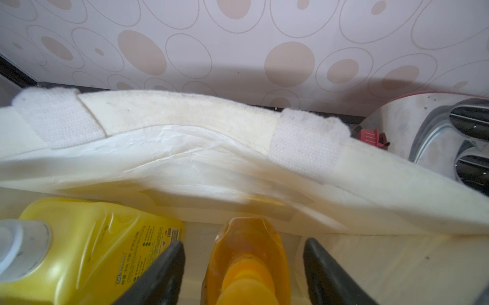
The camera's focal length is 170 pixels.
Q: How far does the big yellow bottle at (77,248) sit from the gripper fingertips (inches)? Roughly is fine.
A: About 5 inches straight-line.
